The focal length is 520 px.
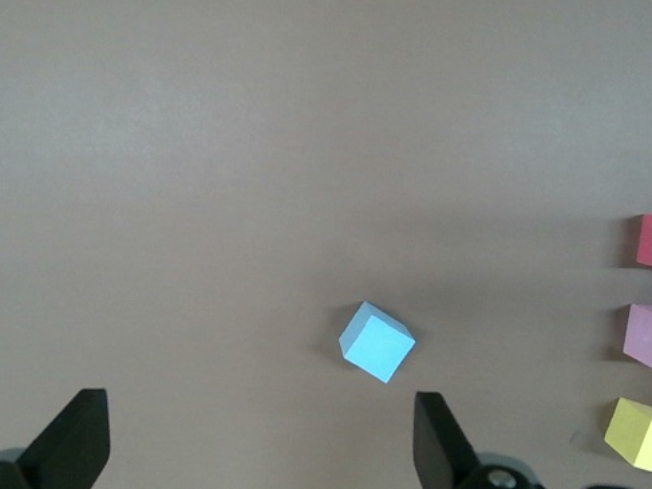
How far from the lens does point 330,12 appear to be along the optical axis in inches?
23.59

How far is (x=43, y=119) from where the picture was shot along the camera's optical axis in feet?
1.960

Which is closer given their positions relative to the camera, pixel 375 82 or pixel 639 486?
pixel 375 82

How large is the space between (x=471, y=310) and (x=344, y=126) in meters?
0.277

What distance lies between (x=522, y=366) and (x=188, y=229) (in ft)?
1.489

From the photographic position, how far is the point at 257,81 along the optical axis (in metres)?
0.606

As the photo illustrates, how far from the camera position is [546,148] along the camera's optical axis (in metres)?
0.637

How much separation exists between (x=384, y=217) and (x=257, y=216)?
0.155 meters

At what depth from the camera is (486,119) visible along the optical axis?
2.061 ft

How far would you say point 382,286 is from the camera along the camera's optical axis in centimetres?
65.0

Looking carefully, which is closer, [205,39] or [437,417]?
[437,417]

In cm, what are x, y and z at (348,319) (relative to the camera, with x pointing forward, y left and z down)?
(65.4, -2.7, 9.3)

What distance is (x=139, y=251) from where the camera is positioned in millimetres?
628

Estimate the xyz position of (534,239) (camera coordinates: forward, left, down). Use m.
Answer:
(0.653, -0.255, -0.007)

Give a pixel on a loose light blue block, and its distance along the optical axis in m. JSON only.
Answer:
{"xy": [378, 342], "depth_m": 0.595}

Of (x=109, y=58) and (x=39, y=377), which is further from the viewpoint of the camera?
(x=39, y=377)

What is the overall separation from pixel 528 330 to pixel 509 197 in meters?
0.169

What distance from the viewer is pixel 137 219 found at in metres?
0.622
